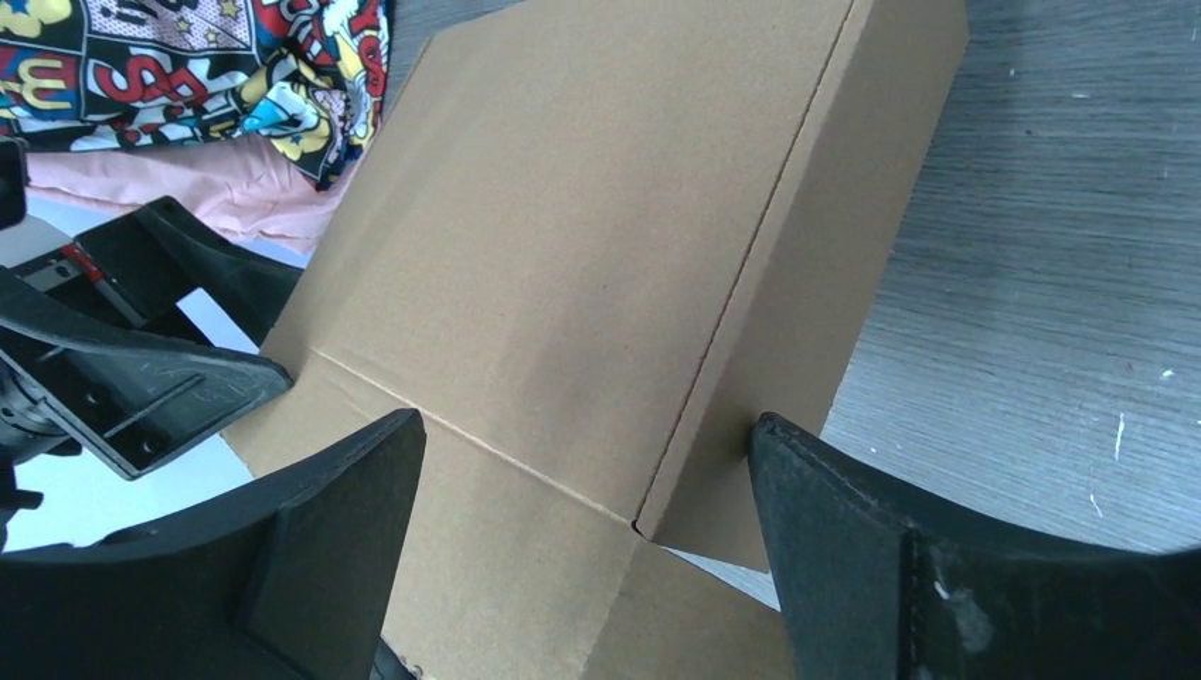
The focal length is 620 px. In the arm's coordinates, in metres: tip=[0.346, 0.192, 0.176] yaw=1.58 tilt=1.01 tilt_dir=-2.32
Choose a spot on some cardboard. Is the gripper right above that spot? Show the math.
Cardboard: pixel (589, 279)
Where the gripper would land: (580, 421)
Error right in the image ≈ -0.011 m
Error up in the image ≈ 0.032 m
Image right, in the arm's axes = (cos(yaw), sin(yaw)) = (cos(1.58), sin(1.58)) = (-0.009, 1.000)
Image up, in the arm's axes = (-sin(yaw), cos(yaw)) = (-1.000, -0.009)
Move = error right · image right + error up · image up = -0.011 · (-0.009, 1.000) + 0.032 · (-1.000, -0.009) = (-0.032, -0.011) m
Target = tip + move = (0.346, 0.192) + (-0.032, -0.011) = (0.314, 0.181) m
Distance to move = √((-0.032)² + (-0.011)²) = 0.034 m
Lined up (within 0.02 m)? 0.034 ≥ 0.02, so no
